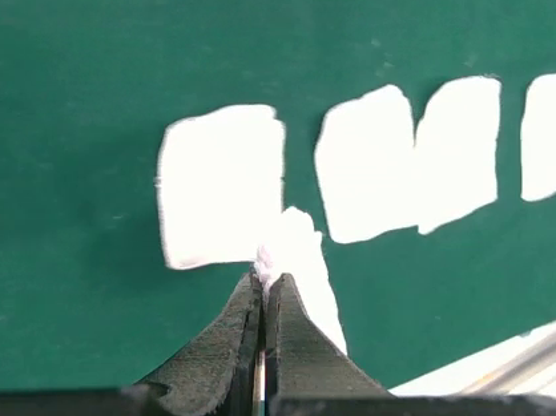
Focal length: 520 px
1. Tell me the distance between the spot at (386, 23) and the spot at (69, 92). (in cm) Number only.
13.0
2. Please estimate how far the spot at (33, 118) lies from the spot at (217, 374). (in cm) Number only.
13.9
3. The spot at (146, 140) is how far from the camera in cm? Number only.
19.9
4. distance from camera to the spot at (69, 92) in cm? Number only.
18.3
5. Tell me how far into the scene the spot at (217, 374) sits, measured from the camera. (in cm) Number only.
7.9
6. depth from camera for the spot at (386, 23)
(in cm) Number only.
21.7
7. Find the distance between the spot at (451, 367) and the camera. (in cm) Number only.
32.3
